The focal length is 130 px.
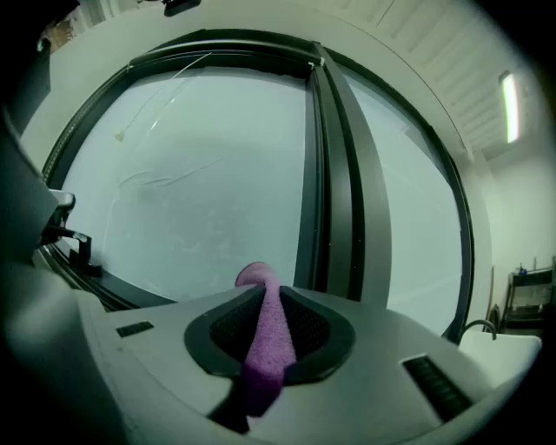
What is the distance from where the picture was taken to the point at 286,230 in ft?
0.64

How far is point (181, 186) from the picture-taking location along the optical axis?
0.595 feet

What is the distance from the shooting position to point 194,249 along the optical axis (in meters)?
0.17

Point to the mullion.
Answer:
(334, 173)

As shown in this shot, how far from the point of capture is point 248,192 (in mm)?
199

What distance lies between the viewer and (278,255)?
18.6cm

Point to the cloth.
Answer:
[266,335]

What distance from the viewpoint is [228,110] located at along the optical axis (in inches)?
9.10

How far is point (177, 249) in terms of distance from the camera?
160mm

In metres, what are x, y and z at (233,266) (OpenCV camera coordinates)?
(-0.062, 0.062, 0.170)

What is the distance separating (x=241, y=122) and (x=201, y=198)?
18.1cm

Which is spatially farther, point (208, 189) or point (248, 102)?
point (248, 102)

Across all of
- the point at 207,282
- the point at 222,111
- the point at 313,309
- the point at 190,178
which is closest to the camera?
the point at 313,309

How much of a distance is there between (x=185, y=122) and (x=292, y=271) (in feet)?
1.19

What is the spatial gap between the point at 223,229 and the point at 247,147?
152 millimetres

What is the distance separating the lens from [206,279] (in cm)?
15.9

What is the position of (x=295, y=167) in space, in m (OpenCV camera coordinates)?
(0.031, -0.097, 0.224)

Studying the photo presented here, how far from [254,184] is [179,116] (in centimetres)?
26.5

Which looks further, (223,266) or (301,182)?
(301,182)
